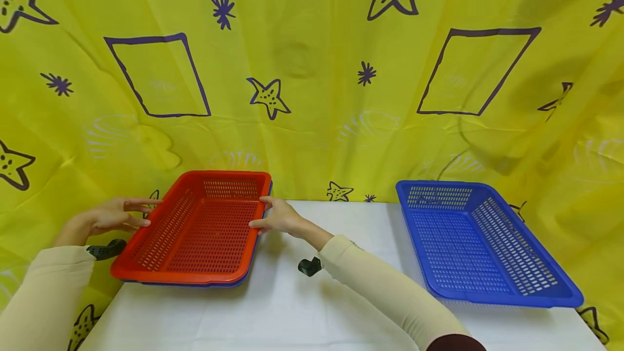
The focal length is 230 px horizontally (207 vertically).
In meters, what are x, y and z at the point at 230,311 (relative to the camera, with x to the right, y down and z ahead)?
(-0.162, 0.313, 0.479)

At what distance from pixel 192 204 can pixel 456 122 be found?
2.414 feet

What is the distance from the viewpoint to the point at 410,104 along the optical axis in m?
0.488

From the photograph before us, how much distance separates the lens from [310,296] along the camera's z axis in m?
0.512

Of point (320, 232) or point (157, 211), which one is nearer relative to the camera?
point (320, 232)

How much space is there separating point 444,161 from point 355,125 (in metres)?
0.277

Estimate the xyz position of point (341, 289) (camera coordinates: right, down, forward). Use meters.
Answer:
(0.075, 0.286, 0.522)

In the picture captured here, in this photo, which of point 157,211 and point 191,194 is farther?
point 191,194

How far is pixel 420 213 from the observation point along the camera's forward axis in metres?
0.683

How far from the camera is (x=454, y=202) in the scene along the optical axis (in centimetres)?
67.7

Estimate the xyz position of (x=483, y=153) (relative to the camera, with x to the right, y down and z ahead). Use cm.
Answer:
(43.5, -6.1, 57.1)

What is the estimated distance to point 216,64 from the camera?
460mm

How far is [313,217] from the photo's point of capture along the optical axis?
0.707m

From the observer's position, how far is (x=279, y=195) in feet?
2.382

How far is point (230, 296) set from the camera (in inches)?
20.03

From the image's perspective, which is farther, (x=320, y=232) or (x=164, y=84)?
(x=164, y=84)

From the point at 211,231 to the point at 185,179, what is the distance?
18.4 centimetres

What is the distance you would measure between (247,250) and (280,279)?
5.36 inches

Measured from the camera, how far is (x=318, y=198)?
0.738m

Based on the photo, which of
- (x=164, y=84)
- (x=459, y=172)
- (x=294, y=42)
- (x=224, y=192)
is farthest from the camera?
(x=224, y=192)

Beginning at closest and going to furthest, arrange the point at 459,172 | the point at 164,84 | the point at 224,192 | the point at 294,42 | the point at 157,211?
the point at 294,42 → the point at 164,84 → the point at 157,211 → the point at 459,172 → the point at 224,192

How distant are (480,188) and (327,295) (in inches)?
20.29

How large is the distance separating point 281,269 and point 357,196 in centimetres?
32.9
